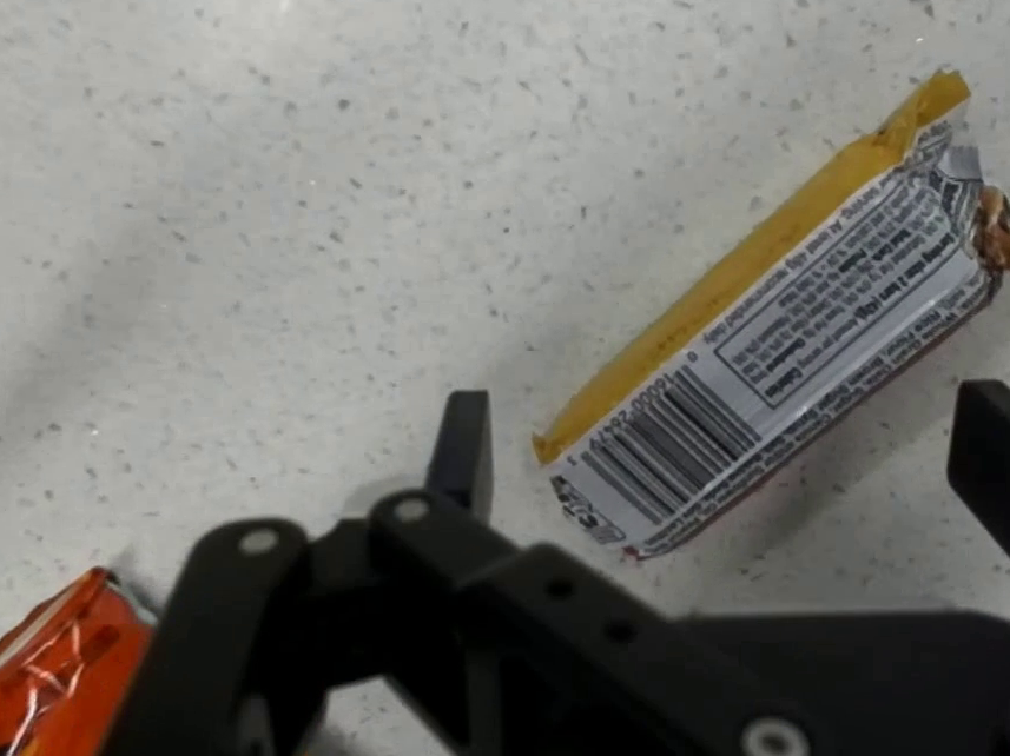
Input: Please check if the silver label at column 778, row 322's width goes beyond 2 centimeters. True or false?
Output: True.
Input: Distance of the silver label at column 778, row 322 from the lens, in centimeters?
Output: 17.9 centimeters.
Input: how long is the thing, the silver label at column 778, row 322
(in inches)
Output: 4.4 inches.
